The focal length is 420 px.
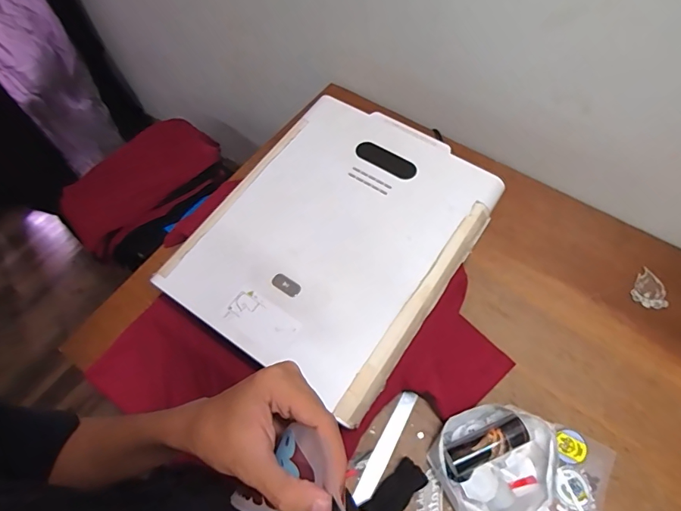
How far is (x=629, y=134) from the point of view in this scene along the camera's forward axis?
831mm

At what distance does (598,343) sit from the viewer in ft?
2.681

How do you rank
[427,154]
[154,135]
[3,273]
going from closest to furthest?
[427,154] → [154,135] → [3,273]

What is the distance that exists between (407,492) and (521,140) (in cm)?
76.6

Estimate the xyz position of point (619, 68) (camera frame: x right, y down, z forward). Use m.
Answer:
(0.498, -0.335, 0.777)

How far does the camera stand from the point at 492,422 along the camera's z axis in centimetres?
73.7

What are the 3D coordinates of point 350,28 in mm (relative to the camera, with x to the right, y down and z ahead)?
(30, -717, 1339)

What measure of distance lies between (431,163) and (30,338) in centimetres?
165.5

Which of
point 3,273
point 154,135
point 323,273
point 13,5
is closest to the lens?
point 323,273

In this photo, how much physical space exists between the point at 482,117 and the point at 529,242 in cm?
31.7

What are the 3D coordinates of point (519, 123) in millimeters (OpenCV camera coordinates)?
(395, -294, 954)

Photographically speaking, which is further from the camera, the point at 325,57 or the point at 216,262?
the point at 325,57

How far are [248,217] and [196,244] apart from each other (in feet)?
0.326

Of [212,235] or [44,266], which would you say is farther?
[44,266]

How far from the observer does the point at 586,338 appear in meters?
0.823

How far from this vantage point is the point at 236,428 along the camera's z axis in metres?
0.269

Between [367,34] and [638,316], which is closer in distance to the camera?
[638,316]

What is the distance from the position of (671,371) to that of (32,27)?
7.142ft

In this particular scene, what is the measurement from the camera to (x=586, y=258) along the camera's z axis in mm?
914

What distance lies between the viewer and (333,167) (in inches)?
30.45

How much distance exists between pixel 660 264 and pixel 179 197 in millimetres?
1154

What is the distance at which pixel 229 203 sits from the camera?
0.760m

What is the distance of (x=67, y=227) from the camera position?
178.0 centimetres
